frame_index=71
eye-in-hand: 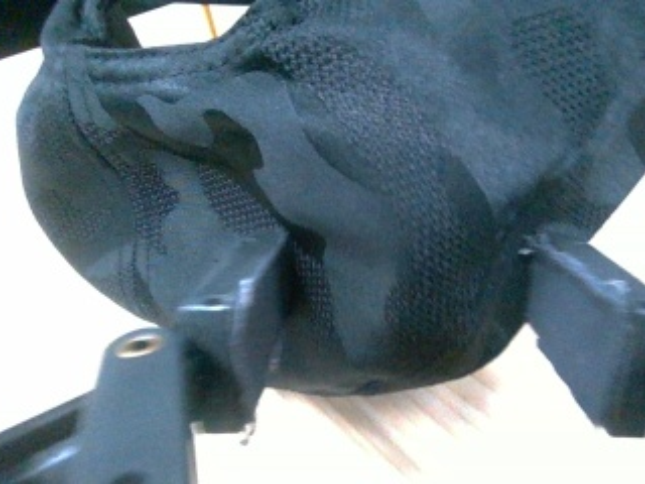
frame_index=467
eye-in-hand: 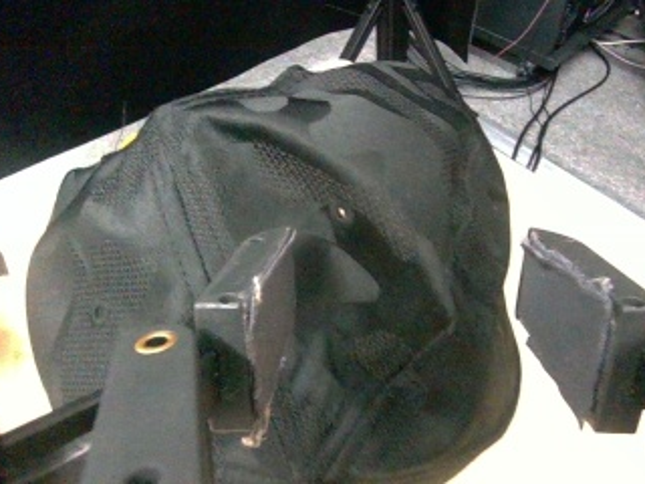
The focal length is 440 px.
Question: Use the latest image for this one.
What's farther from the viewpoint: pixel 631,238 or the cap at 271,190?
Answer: pixel 631,238

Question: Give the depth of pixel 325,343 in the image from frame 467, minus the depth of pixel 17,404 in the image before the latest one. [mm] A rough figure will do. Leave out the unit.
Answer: -93

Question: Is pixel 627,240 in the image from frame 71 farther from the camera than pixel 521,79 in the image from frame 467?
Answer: No.

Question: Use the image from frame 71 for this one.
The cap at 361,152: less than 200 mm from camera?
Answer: Yes.

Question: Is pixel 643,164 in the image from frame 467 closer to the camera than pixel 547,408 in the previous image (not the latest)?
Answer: No.

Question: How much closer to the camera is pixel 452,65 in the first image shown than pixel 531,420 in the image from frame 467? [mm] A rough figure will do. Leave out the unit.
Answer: 222

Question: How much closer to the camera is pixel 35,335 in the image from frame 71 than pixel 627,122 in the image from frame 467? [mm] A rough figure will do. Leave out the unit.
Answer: 1090

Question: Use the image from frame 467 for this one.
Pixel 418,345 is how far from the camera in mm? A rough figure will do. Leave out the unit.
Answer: 122

